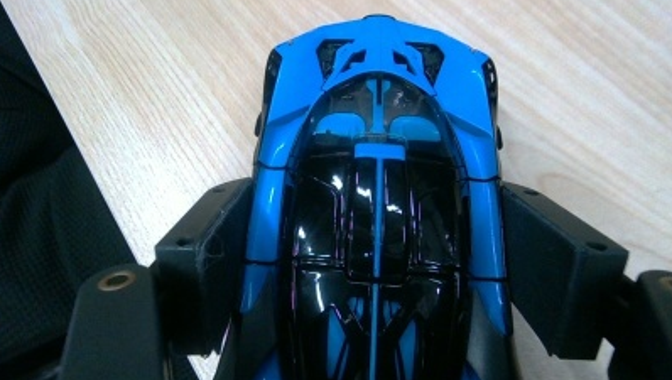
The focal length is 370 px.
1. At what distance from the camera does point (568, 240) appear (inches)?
2.6
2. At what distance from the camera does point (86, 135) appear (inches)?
5.4
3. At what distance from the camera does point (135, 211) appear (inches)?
4.9
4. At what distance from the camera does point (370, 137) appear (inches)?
3.1
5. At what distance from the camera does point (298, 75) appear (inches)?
3.5
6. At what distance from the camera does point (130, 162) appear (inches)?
5.2
